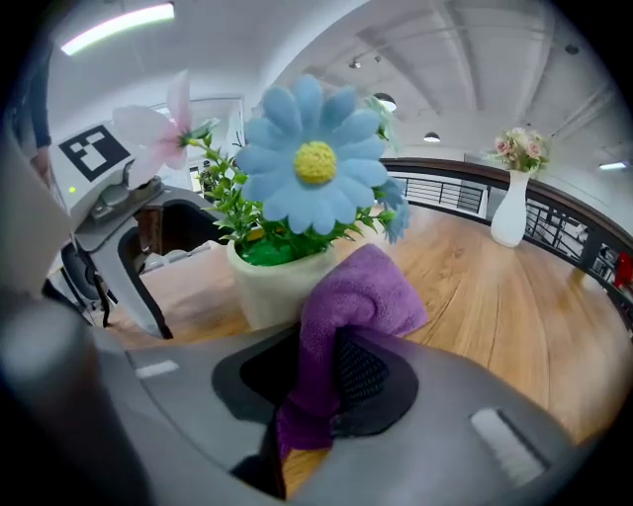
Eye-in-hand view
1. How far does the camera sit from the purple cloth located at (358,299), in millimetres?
91 mm
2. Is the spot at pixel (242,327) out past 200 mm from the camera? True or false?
false
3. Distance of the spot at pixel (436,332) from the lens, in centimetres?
11.6 cm
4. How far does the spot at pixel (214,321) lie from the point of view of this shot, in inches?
5.5 in
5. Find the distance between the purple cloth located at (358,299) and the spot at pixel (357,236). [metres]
0.252 m
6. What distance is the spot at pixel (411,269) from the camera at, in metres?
0.210 m
